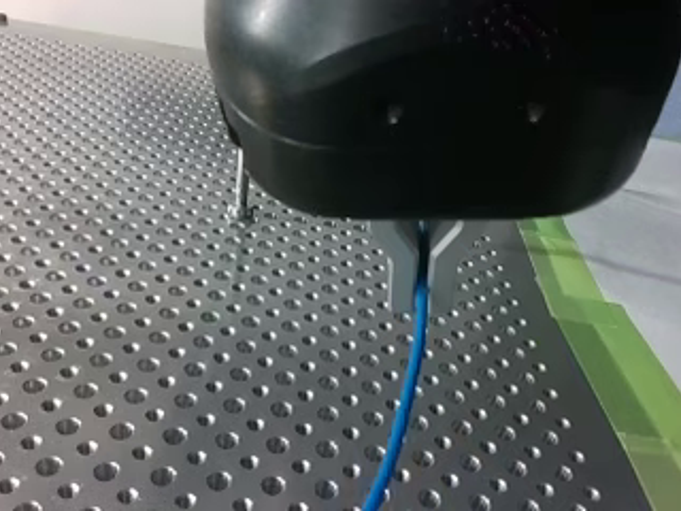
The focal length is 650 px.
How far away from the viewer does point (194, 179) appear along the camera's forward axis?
18.31 inches

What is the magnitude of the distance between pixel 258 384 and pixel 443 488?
9.3 cm

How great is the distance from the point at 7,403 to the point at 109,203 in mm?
180

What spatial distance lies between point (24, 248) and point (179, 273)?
0.081m

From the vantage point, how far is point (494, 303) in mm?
379

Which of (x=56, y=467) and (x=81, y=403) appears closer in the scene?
(x=56, y=467)

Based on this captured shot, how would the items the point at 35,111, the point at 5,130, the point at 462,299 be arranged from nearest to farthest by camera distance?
the point at 462,299
the point at 5,130
the point at 35,111

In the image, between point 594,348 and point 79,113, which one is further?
point 79,113

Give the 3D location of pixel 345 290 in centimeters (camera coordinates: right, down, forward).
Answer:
(0.3, 2.0, 36.7)

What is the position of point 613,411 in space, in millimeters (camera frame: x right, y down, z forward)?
(133, 76, 309)

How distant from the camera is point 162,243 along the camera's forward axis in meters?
0.382

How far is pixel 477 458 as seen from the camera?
0.269m

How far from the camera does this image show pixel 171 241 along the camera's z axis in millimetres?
385

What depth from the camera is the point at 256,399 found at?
11.06 inches

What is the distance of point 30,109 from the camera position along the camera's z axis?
0.529 m

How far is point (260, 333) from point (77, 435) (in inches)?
3.87

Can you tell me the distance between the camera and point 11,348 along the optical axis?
0.949 ft

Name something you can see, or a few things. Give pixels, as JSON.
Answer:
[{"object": "blue cable", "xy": [405, 394]}]
